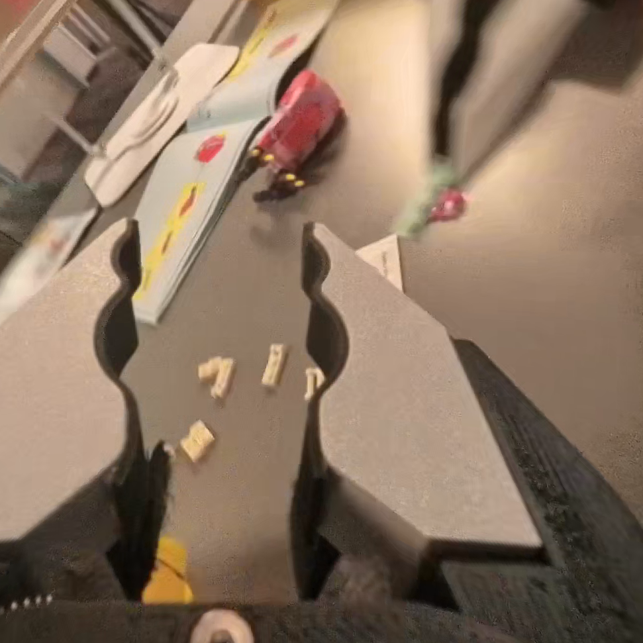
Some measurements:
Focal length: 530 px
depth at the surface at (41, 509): 62 mm
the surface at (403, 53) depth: 371 mm
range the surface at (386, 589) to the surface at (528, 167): 241 mm
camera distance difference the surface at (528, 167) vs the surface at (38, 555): 207 mm
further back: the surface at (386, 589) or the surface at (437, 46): The surface at (437, 46)
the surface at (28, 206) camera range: 3175 mm
